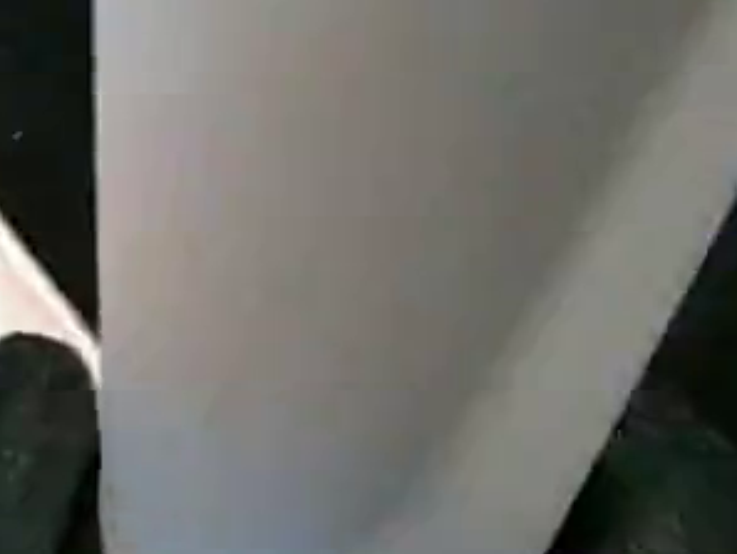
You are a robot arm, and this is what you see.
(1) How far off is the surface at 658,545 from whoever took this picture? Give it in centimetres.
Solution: Roughly 8 cm from the viewpoint.
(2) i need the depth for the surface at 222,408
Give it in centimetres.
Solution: Looks like 6 cm.
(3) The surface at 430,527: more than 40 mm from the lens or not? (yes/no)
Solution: Yes
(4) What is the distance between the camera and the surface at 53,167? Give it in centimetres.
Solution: That's 26 cm.
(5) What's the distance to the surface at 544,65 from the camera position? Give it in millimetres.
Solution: Maybe 45 mm.
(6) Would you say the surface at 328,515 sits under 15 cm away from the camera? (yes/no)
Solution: Yes
